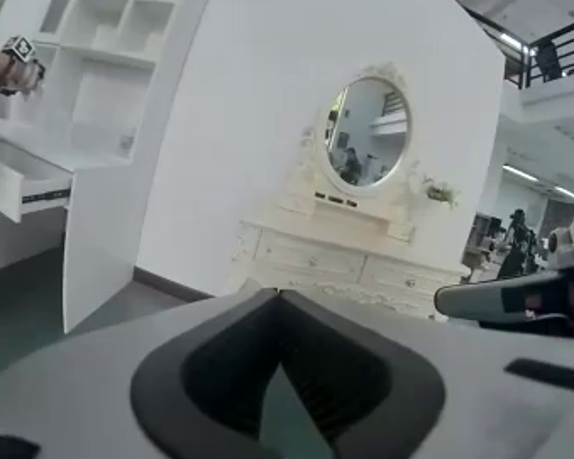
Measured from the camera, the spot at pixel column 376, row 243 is 44.2 in away.
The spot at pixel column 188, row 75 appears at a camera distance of 45.2 in.
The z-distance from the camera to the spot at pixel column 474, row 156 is 50.1 in.
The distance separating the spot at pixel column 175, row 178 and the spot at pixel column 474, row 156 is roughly 67.9 in.
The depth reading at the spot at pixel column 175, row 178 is 51.4 in.
